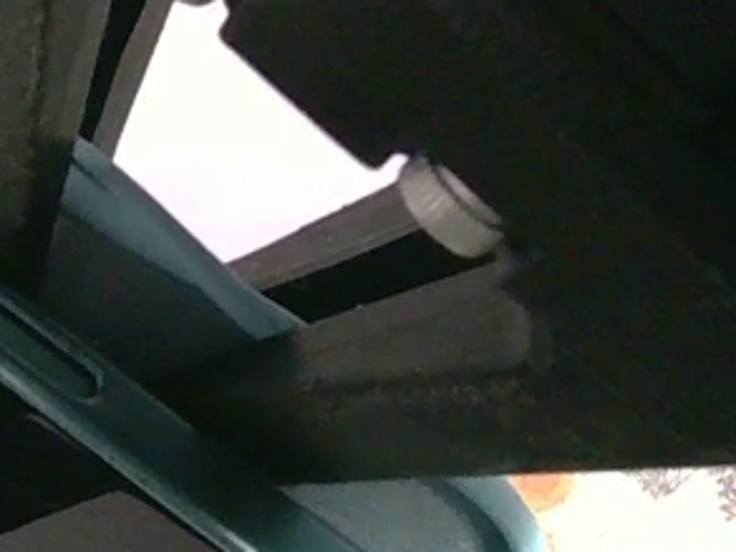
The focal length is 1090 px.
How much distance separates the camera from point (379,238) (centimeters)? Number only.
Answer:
9.3
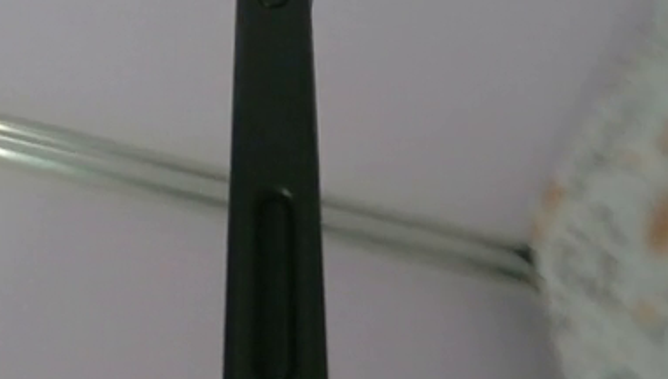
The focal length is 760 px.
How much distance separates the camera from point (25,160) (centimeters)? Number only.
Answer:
59.7
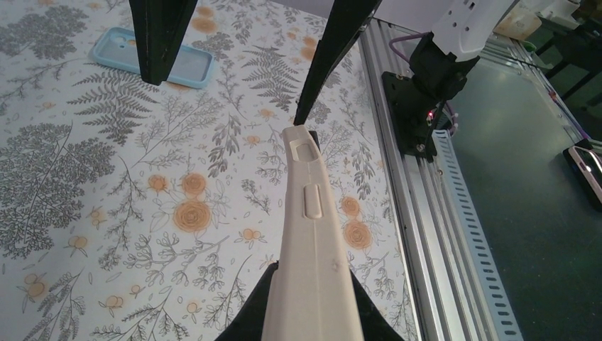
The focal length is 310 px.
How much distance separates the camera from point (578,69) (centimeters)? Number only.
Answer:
272.8
